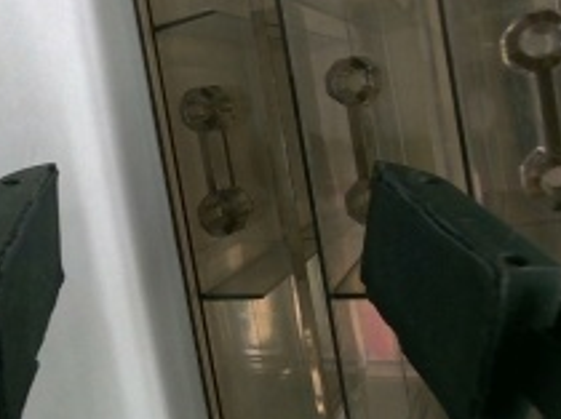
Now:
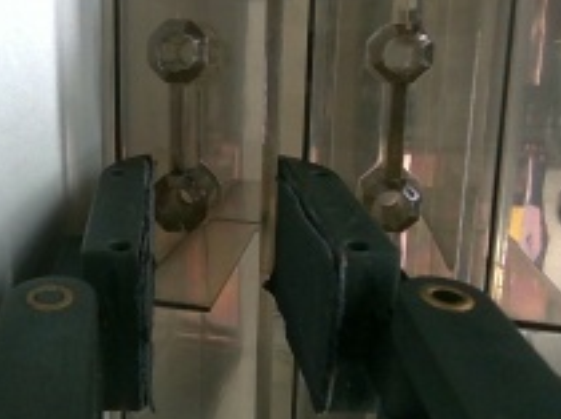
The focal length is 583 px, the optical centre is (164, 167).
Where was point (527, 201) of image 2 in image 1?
moved
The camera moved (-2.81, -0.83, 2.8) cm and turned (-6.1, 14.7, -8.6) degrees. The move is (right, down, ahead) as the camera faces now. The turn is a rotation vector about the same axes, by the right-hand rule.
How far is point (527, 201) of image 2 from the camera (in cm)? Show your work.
Match in image 1: it moved, so can't triangulate
Depth by eye ≈ 9.8 cm
